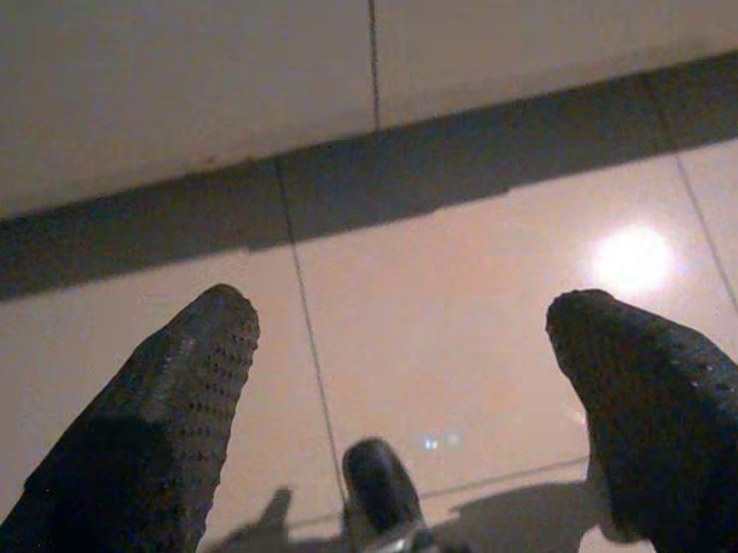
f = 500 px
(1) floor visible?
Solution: yes
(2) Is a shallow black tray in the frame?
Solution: no
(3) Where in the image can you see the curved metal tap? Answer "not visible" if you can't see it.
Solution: not visible
